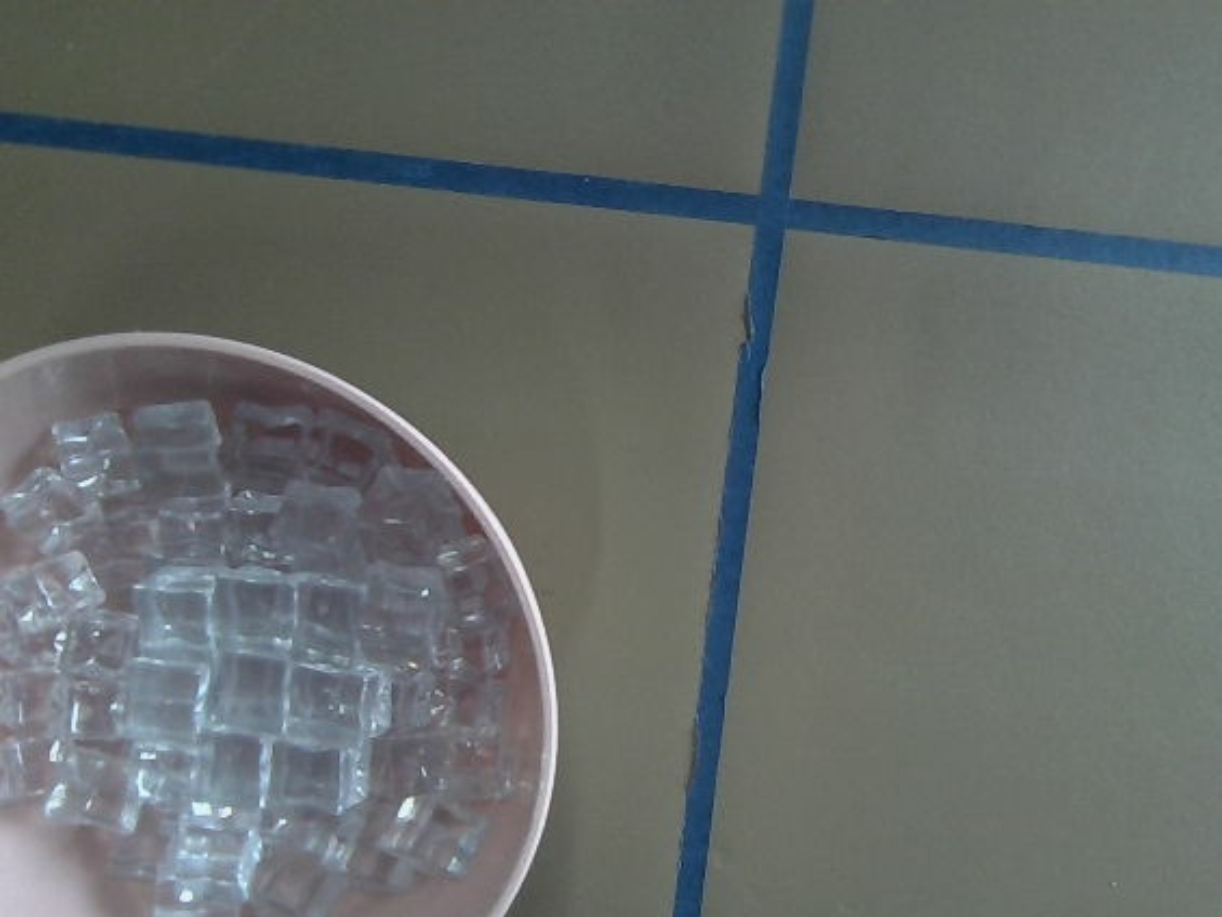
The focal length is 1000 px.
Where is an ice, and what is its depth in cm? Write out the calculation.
Position in the image: (94, 444)
Edge pixels: (87, 416), (104, 496)
Span in pixels = √((104 - 87)² + (496 - 416)²) = 82 px
Actual span ≈ 2.4 cm
Distance from the camera = focal length × actual span / span in pixels = 1000 × 2.4 / 82 = 29.3 cm
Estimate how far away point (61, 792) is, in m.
0.309
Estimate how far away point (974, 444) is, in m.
0.347
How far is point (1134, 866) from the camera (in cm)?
36.4
